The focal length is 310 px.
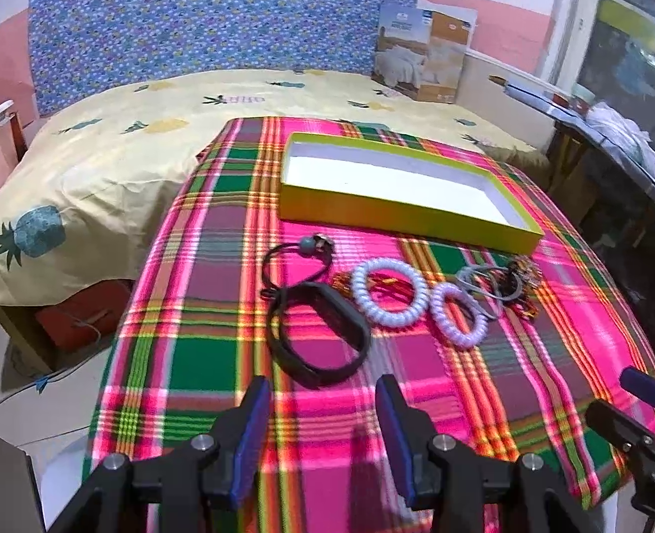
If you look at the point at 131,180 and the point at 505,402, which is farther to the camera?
the point at 131,180

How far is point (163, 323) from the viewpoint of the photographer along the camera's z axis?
165mm

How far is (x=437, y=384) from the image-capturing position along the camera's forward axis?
166mm

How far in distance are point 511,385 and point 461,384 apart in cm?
4.3

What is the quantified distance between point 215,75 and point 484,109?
1.31 meters

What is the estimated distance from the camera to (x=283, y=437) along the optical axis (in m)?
0.13

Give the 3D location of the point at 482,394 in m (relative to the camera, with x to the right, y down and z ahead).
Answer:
(0.098, 0.078, 0.163)

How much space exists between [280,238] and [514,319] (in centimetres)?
20.6

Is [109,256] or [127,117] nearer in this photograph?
[109,256]

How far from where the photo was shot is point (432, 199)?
34.2 cm

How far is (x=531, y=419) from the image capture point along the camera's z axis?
0.15 metres

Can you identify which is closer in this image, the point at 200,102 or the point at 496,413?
the point at 496,413

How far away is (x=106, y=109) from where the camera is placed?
29.92 inches

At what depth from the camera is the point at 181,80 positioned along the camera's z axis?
102.0 cm

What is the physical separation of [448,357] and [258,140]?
14.17 inches

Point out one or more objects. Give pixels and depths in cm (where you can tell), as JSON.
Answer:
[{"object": "empty yellow box", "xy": [355, 207], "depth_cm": 25.5}, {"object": "pineapple sheet", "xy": [124, 159], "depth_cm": 46.7}, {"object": "thin black cord bracelet", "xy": [293, 262]}, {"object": "black band", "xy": [318, 328]}]

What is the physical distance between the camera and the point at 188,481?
55 mm

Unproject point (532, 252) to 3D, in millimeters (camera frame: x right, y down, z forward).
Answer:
(231, -23, 294)
